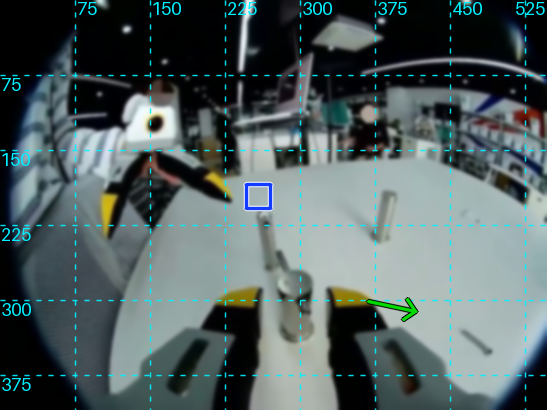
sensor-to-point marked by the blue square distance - 363mm
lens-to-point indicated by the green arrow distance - 112mm
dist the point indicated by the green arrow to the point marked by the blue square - 326mm
